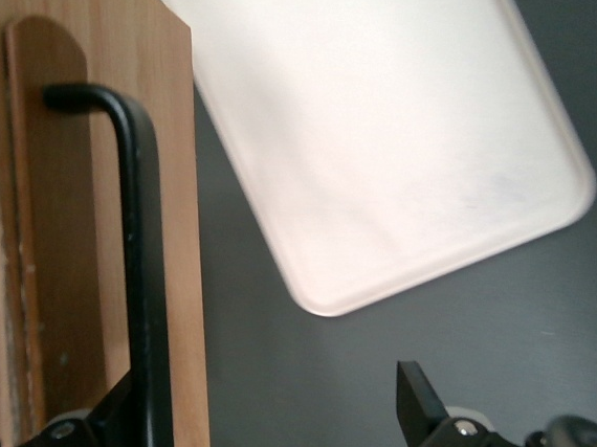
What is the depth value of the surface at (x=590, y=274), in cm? 33.6 centimetres.
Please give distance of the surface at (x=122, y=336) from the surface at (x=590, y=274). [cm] 36.3 centimetres.
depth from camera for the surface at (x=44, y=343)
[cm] 12.2 centimetres.
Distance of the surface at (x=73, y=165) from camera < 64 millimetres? No.
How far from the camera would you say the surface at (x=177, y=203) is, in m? 0.191 metres.
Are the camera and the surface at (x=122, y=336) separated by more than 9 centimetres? Yes.
